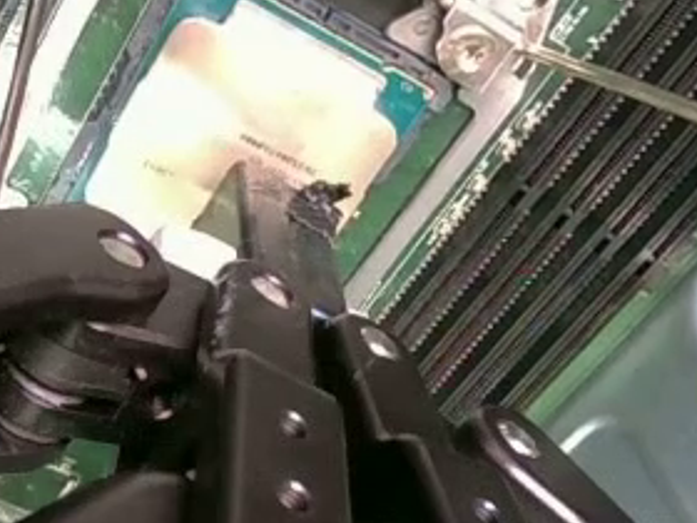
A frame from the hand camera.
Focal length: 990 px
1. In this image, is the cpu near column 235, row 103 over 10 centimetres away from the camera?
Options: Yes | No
Yes
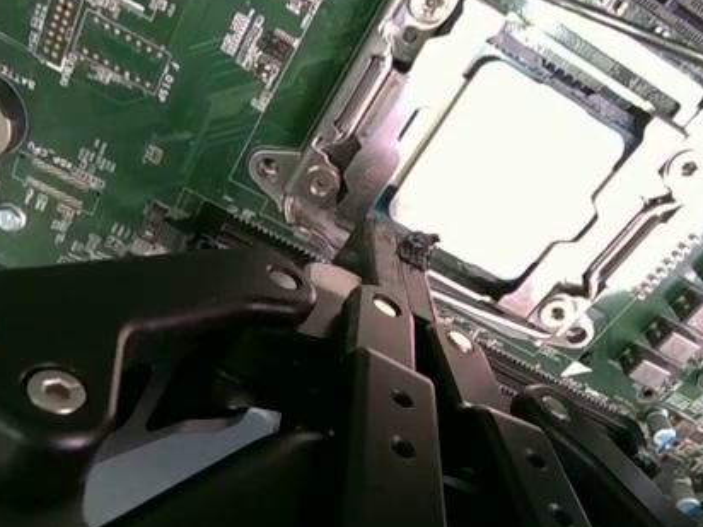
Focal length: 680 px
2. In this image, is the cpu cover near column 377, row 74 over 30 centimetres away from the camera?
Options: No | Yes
No
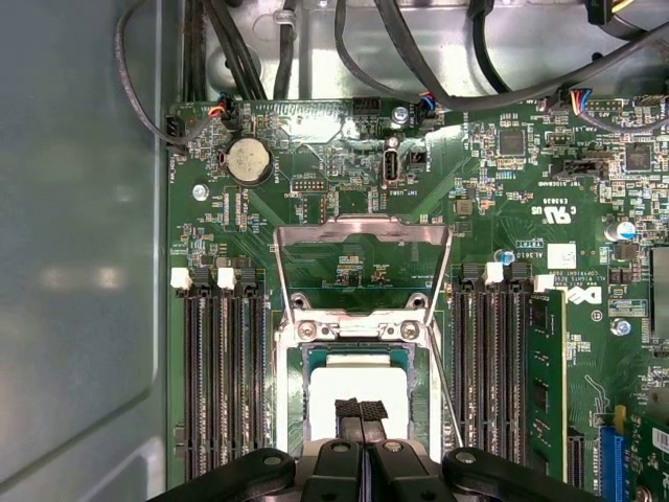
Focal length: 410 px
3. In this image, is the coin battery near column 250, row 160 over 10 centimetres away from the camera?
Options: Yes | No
Yes
